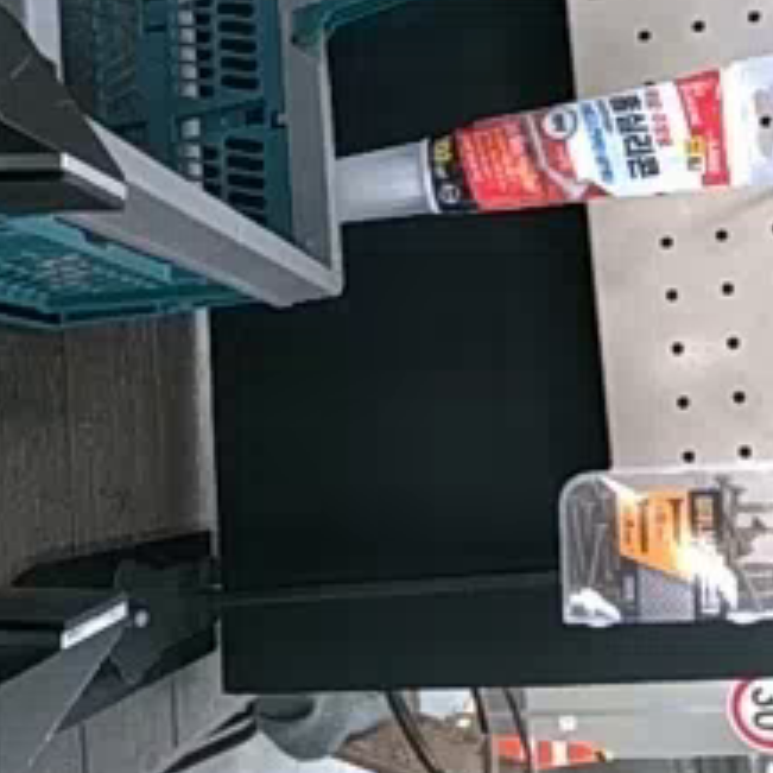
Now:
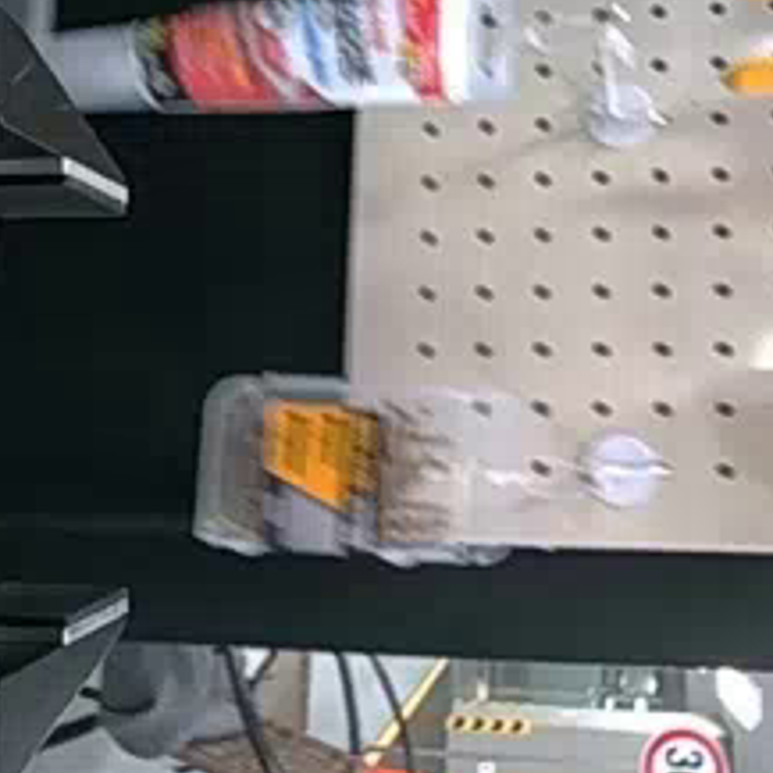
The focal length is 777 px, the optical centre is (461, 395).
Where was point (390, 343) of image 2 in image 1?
[647, 400]
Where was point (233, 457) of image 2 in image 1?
[589, 547]
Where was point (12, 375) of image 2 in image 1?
[256, 452]
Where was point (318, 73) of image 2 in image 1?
[604, 172]
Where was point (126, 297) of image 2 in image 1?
[357, 369]
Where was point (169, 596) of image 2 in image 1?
[443, 646]
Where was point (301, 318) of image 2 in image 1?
[535, 375]
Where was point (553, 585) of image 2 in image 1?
out of view
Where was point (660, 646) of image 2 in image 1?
out of view
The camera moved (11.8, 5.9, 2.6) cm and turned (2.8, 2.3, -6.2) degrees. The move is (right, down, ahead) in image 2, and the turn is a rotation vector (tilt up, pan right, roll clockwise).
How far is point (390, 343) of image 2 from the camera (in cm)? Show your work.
Match in image 1: (647, 400)
Lens distortion: small
Without the rotation = (647, 400) rotated by (-2.8, -2.3, 6.2) degrees = (611, 456)
Disparity in x = 611 − 390 = 221 px
Pixels from centre = 611 − 461 = 150 px
Depth = (focal length × move right − pixels from centre × move ahead) / disparity = (777 × 11.8 − 150 × 2.6) / 221 = (9168.6 − 390) / 221 = 8778.6 / 221 = 39.7 cm
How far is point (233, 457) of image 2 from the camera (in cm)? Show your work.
Match in image 1: (589, 547)
Lens distortion: small
Without the rotation = (589, 547) rotated by (-2.8, -2.3, 6.2) degrees = (539, 597)
Disparity in x = 539 − 233 = 306 px
Pixels from centre = 539 − 461 = 78 px
Depth = (focal length × move right − pixels from centre × move ahead) / disparity = (777 × 11.8 − 78 × 2.6) / 306 = (9168.6 − 202.8) / 306 = 8965.8 / 306 = 29.3 cm
